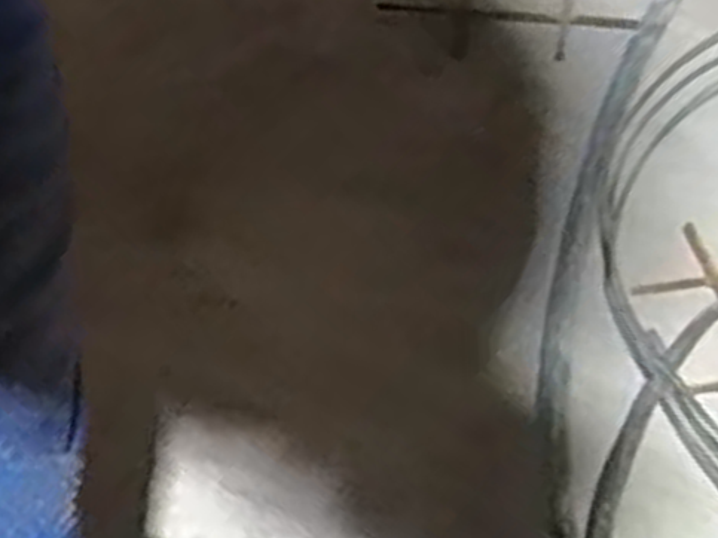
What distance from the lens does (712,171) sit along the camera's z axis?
1.894 feet

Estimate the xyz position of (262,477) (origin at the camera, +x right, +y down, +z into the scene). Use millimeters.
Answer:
(-39, 83, 480)

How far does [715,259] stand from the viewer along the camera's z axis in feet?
1.781

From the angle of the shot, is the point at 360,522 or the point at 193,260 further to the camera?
the point at 193,260

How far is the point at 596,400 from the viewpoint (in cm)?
48.8

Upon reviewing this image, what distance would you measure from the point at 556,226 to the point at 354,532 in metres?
0.181

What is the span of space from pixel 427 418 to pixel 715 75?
0.247 metres

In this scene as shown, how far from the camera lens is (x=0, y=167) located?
320 mm

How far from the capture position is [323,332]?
538 millimetres

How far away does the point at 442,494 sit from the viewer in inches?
18.89

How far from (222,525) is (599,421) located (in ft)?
0.495

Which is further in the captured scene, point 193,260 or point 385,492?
point 193,260

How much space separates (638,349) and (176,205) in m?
0.233

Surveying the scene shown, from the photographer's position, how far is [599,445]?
1.519 ft

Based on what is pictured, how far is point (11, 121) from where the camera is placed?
0.318 meters

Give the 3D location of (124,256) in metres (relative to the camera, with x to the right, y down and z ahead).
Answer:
(-0.112, -0.006, 0.558)

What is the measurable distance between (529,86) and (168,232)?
20.2 centimetres

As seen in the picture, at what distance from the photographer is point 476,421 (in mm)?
502

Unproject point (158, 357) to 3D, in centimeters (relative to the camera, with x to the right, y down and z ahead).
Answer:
(-8.8, 3.9, 52.0)

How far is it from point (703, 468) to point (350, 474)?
0.136 metres
